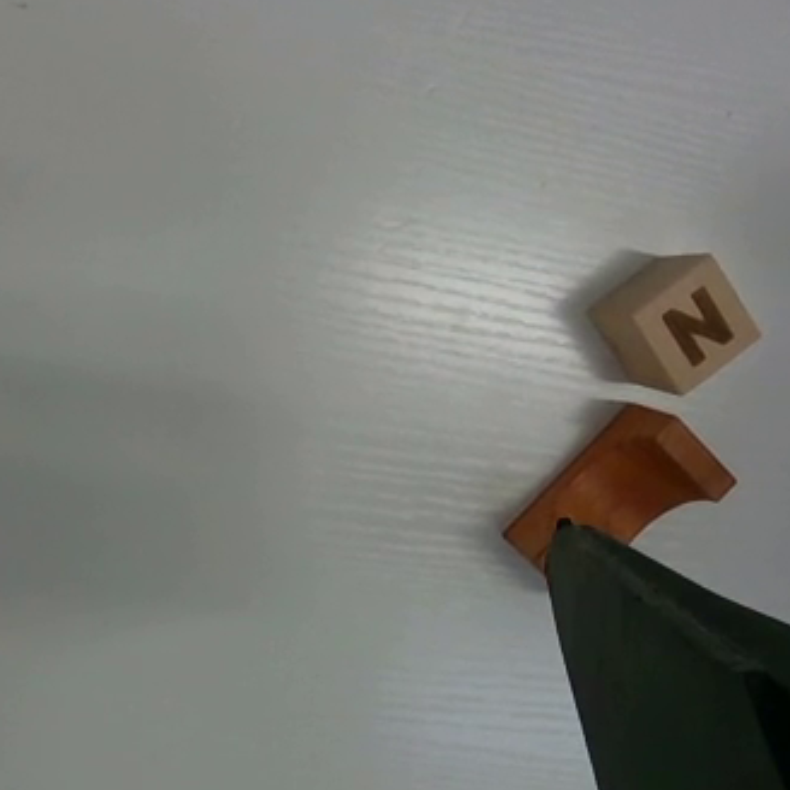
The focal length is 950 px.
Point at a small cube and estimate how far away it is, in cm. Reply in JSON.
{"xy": [673, 321], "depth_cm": 26.7}
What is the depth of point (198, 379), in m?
0.284
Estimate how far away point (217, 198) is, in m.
0.276
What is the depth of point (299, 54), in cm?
27.3
